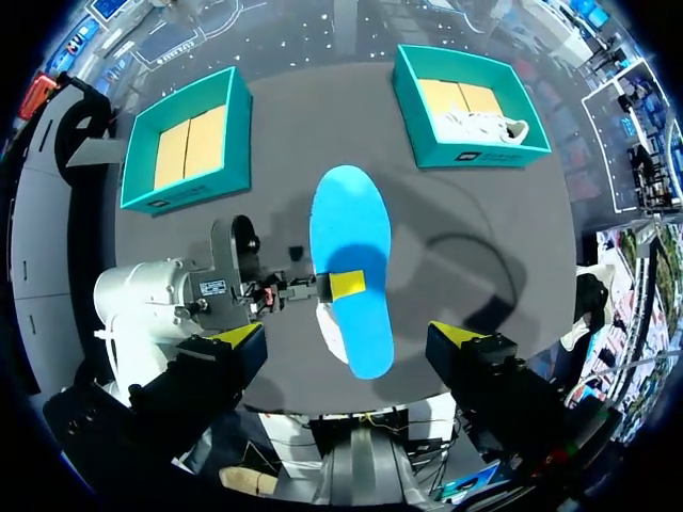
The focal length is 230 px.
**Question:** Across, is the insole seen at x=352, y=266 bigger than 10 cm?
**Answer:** No.

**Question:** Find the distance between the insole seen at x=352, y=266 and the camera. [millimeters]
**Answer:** Measured from the camera, the insole seen at x=352, y=266 is 234 mm away.

